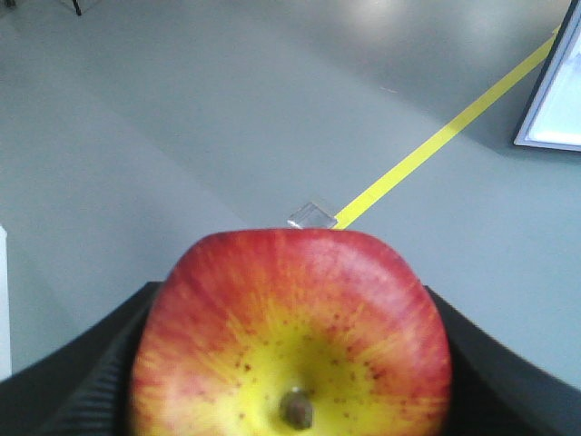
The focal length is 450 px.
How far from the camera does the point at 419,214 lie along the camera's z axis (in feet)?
4.471

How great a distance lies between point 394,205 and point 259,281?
1.340 meters

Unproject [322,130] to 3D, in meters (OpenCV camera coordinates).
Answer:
(0.119, -0.264, 1.628)

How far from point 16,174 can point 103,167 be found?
0.294 meters

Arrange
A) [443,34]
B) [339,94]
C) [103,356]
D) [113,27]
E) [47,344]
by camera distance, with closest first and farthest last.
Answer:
[103,356] → [47,344] → [339,94] → [443,34] → [113,27]

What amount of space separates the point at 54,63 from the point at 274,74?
98.1 cm

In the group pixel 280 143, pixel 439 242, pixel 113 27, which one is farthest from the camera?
pixel 113 27

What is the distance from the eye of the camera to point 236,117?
1700 millimetres

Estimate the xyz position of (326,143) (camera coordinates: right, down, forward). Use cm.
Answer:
(12.9, -21.3, 158.6)

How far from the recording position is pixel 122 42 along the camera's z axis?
6.831 ft

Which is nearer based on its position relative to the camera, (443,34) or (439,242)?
(439,242)

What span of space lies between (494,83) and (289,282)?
1.895 meters

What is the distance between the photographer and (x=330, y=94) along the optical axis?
1763 mm

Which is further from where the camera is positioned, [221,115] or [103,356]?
[221,115]

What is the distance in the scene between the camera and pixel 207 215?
1.402 meters

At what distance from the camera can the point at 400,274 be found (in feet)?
0.317

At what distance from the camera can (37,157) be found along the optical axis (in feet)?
5.280

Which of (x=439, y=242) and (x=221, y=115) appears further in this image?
(x=221, y=115)

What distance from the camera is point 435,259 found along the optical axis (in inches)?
49.68

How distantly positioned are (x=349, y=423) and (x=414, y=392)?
0.014 metres

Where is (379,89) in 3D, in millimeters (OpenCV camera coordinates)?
(348, -446, 1764)

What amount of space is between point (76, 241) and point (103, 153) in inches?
15.00

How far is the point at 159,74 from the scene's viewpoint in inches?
74.91
